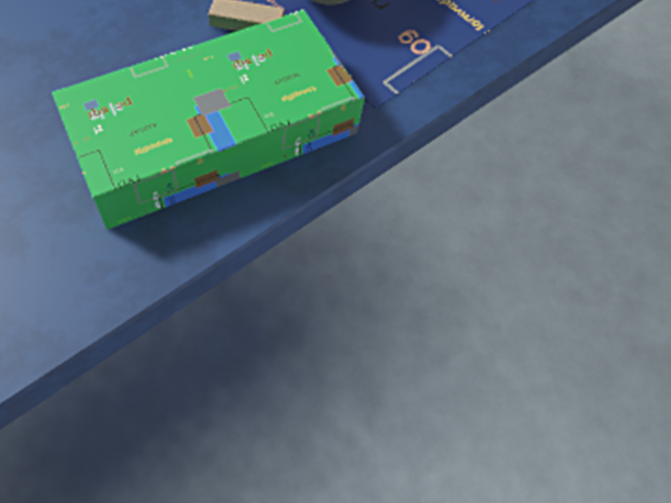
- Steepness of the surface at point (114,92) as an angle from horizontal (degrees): 0
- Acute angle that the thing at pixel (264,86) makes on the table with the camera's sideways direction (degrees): 28
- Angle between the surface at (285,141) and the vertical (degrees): 0
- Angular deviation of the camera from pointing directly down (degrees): 27
